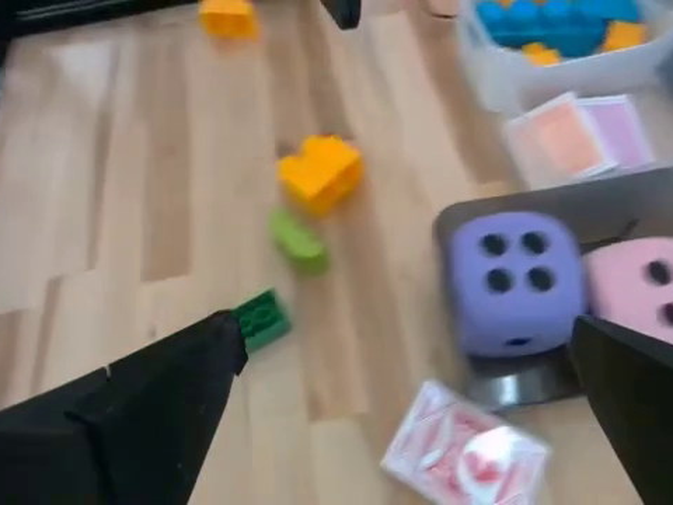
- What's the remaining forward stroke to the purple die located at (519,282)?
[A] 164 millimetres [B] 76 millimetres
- A
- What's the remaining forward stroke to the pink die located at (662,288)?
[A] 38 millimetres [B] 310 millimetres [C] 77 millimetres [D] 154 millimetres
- D
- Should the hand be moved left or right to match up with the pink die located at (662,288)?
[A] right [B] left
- A
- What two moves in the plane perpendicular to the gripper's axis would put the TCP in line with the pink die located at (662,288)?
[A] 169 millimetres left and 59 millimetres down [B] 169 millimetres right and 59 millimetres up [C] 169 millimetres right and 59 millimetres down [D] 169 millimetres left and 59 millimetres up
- C
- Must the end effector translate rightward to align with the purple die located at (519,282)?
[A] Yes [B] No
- A
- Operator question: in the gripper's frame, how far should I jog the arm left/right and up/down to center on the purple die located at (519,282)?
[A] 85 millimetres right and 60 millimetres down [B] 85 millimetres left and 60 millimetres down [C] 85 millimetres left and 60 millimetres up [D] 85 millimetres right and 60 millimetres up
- A
